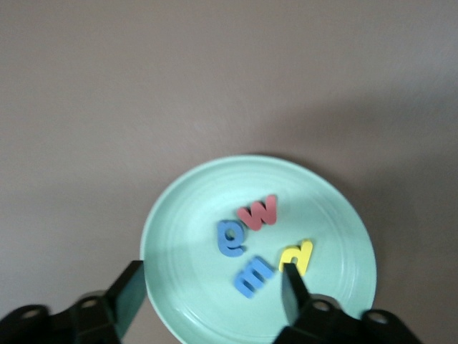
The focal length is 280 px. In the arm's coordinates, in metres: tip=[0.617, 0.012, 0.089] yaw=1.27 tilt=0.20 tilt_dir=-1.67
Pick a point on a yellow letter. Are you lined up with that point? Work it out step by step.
Yellow letter: pixel (303, 254)
Spot straight below the gripper: (238, 232)
Gap right in the image ~ 0.057 m
Gap up in the image ~ -0.017 m
Image right, in the arm's axes = (cos(yaw), sin(yaw)) = (cos(1.27), sin(1.27)) = (0.296, 0.955)
Image up, in the arm's axes = (-sin(yaw), cos(yaw)) = (-0.955, 0.296)
Move = gap right * image right + gap up * image up = 0.057 * (0.296, 0.955) + (-0.017) * (-0.955, 0.296) = (0.033, 0.049) m
Target = tip + move = (0.617, 0.012) + (0.033, 0.049) = (0.650, 0.061) m
Length of the move = sqrt(0.033**2 + 0.049**2) = 0.059 m
Lined up (within 0.02 m)? 0.059 >= 0.02, so no
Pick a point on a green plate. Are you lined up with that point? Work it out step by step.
Green plate: pixel (195, 297)
Spot straight below the gripper: (238, 232)
Gap right in the image ~ -0.045 m
Gap up in the image ~ -0.068 m
Image right, in the arm's axes = (cos(yaw), sin(yaw)) = (cos(1.27), sin(1.27)) = (0.296, 0.955)
Image up, in the arm's axes = (-sin(yaw), cos(yaw)) = (-0.955, 0.296)
Move = gap right * image right + gap up * image up = -0.045 * (0.296, 0.955) + (-0.068) * (-0.955, 0.296) = (0.052, -0.063) m
Target = tip + move = (0.617, 0.012) + (0.052, -0.063) = (0.669, -0.051) m
Length of the move = sqrt(0.052**2 + (-0.063)**2) = 0.082 m
Lined up (within 0.02 m)? 0.082 >= 0.02, so no
